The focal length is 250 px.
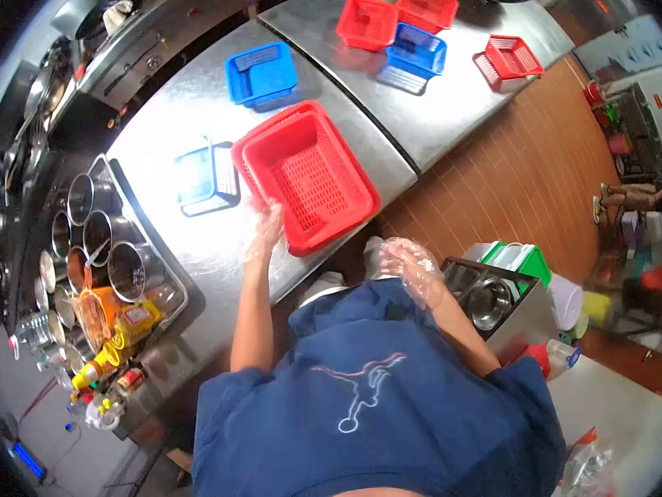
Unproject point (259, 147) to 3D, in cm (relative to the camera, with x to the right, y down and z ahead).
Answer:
(-16.2, -22.7, 52.7)

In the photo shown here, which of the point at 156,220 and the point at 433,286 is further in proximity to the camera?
the point at 156,220

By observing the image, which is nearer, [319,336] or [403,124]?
[319,336]

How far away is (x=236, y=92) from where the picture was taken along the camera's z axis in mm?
550

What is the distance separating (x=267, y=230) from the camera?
443mm

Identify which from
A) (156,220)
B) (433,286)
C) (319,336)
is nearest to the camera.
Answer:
(319,336)

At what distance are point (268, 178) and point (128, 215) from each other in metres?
0.476

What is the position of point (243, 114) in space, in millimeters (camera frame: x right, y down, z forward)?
(-238, -361, 587)

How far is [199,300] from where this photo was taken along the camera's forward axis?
0.632 metres

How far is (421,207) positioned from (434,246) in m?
0.263

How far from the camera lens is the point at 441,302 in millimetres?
426

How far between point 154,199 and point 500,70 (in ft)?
4.038

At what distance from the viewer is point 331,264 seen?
133.0 centimetres

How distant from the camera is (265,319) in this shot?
438mm

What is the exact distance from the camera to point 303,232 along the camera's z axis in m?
0.577

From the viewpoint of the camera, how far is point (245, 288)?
429 millimetres

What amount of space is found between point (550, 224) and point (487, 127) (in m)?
1.062

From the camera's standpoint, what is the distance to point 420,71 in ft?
1.918

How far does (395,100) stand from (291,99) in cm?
29.6

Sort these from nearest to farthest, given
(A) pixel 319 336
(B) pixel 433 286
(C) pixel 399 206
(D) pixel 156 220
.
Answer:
1. (A) pixel 319 336
2. (B) pixel 433 286
3. (D) pixel 156 220
4. (C) pixel 399 206

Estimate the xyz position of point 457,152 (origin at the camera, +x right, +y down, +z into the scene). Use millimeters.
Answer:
(870, -675, 1514)

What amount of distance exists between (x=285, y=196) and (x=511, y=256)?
45.76 inches
